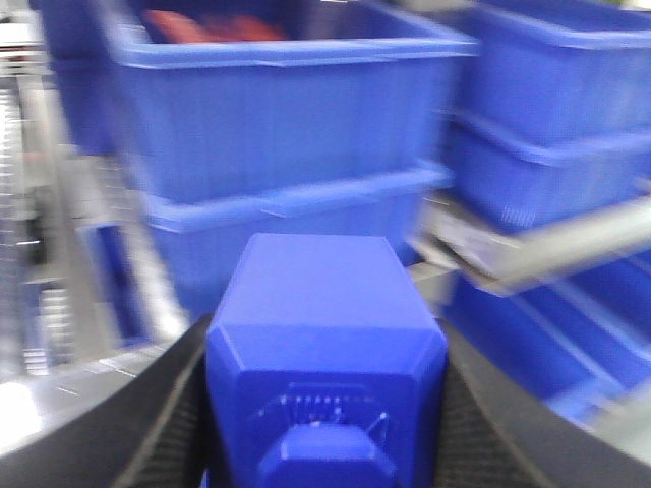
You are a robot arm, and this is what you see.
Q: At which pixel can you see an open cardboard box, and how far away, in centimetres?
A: No open cardboard box in view, so I can't say.
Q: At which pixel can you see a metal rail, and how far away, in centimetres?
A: [529, 249], 78.8 centimetres
